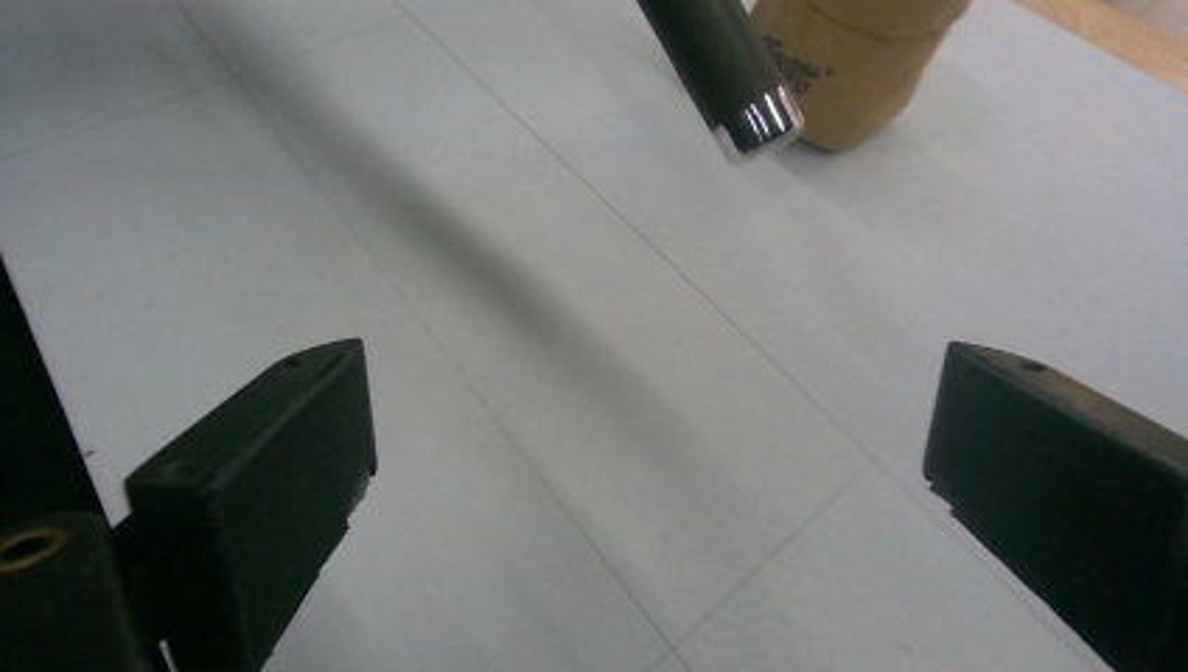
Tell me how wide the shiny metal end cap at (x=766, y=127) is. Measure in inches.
~0.4 inches.
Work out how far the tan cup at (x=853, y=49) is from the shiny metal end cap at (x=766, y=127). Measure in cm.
~14.3 centimetres.
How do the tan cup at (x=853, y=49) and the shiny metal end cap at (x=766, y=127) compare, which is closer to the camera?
The shiny metal end cap.
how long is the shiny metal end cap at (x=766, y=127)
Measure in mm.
~17 millimetres.
